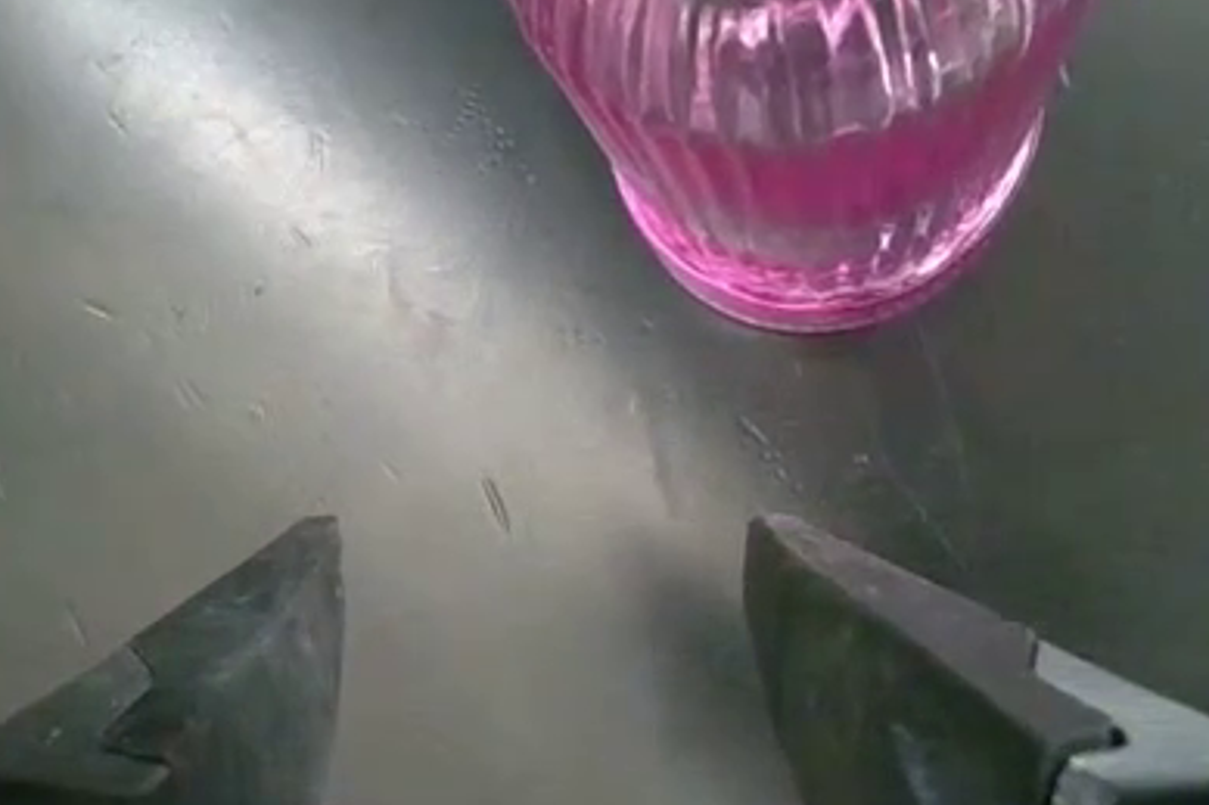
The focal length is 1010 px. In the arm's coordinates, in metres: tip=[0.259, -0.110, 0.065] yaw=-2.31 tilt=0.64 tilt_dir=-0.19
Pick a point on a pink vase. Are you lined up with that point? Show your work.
Pink vase: pixel (809, 63)
Where the gripper would land, going straight down: (686, 563)
Offset right in the image ≈ 0.029 m
Offset up in the image ≈ 0.043 m
Image right, in the arm's axes = (cos(yaw), sin(yaw)) = (cos(-2.31), sin(-2.31)) = (-0.674, -0.739)
Image up, in the arm's axes = (-sin(yaw), cos(yaw)) = (0.739, -0.674)
Move = offset right × image right + offset up × image up = 0.029 × (-0.674, -0.739) + 0.043 × (0.739, -0.674) = (0.012, -0.050) m
Goal = tip + move = (0.259, -0.110) + (0.012, -0.050) = (0.271, -0.160) m
Distance to move = √(0.012² + (-0.050)²) = 0.051 m
Lined up (within 0.02 m)? 0.051 ≥ 0.02, so no
